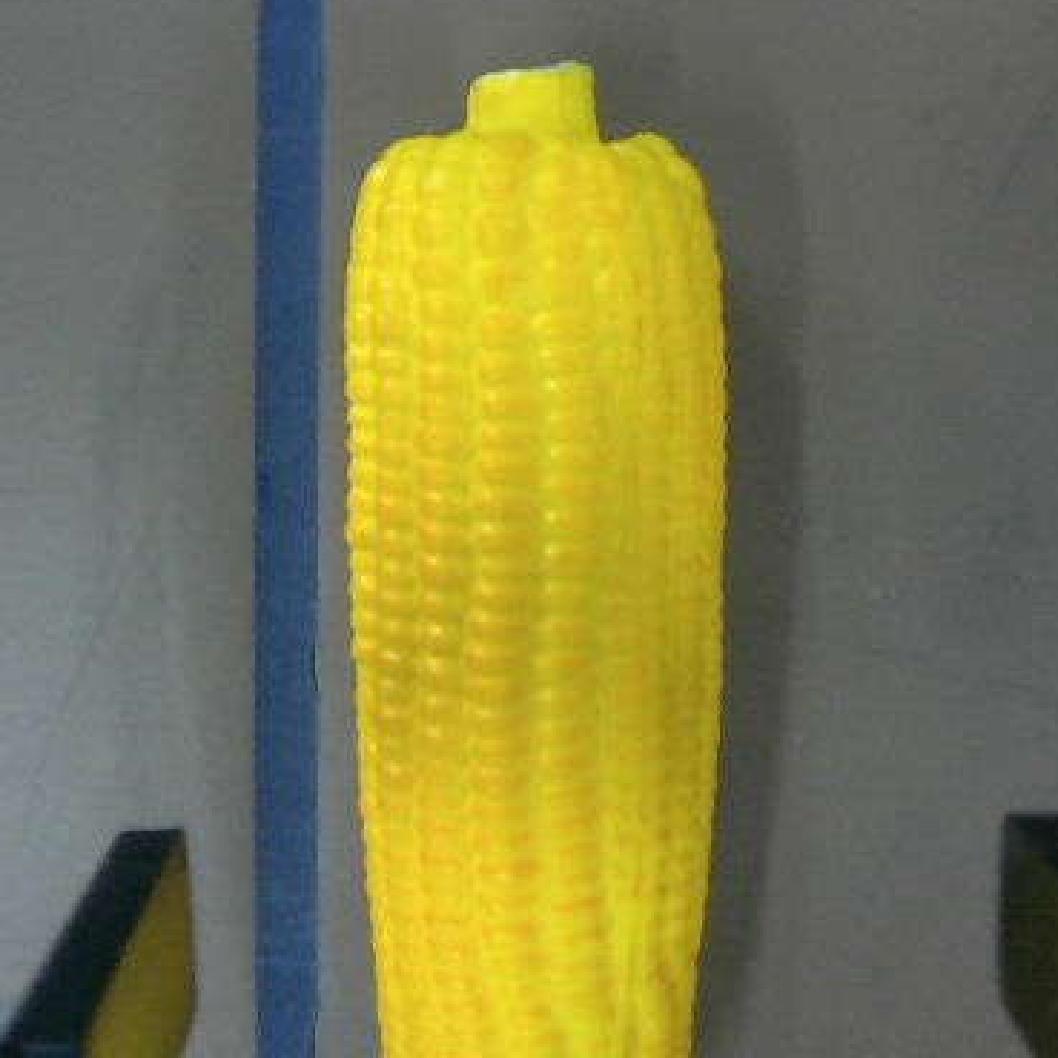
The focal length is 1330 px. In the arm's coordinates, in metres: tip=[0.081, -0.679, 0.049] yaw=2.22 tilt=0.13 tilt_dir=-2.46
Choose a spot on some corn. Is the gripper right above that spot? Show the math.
Corn: pixel (534, 319)
Going straight down, the gripper lands at: (584, 842)
Error right in the picture ≈ -0.005 m
Error up in the picture ≈ 0.064 m
Picture right, in the arm's axes = (cos(yaw), sin(yaw)) = (cos(2.22), sin(2.22)) = (-0.605, 0.797)
Picture up, in the arm's axes = (-sin(yaw), cos(yaw)) = (-0.797, -0.605)
Move = error right × picture right + error up × picture up = -0.005 × (-0.605, 0.797) + 0.064 × (-0.797, -0.605) = (-0.048, -0.043) m
Target = tip + move = (0.081, -0.679) + (-0.048, -0.043) = (0.033, -0.722) m
Distance to move = √((-0.048)² + (-0.043)²) = 0.064 m
Lined up (within 0.02 m)? 0.064 ≥ 0.02, so no
